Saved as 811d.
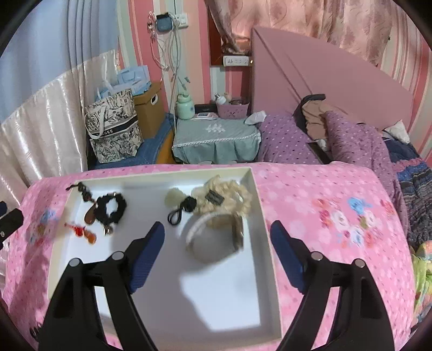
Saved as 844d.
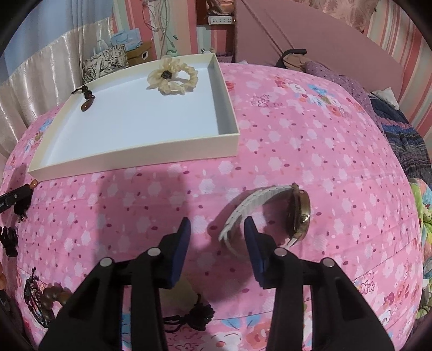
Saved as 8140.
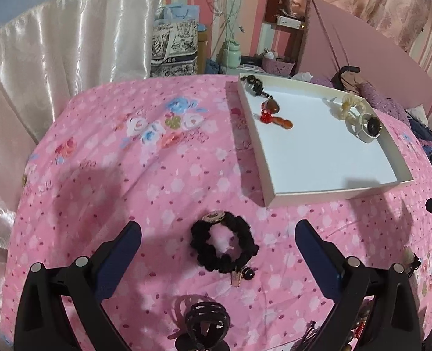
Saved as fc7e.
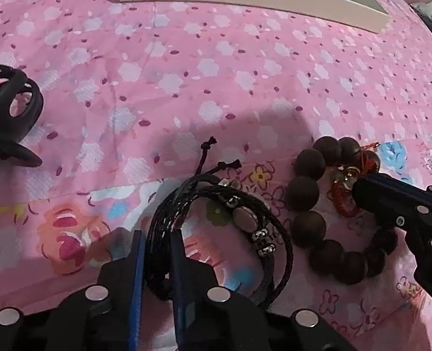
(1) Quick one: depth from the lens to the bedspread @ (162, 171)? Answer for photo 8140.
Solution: Its depth is about 0.211 metres.
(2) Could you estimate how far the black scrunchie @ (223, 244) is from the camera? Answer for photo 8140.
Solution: Depth: 0.182 metres.
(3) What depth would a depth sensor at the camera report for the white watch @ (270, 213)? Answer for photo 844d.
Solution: 0.144 metres, roughly.
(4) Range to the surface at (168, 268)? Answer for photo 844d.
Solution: The camera is 0.065 metres from the surface at (168, 268).
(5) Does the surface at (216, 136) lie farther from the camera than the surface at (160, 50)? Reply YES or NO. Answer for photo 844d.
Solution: NO
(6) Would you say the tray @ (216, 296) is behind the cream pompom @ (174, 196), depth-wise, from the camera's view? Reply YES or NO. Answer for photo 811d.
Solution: NO
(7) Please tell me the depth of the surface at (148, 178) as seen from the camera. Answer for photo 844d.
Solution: It's about 0.164 metres away.
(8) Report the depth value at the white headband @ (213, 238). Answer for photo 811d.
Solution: Roughly 0.212 metres from the viewpoint.
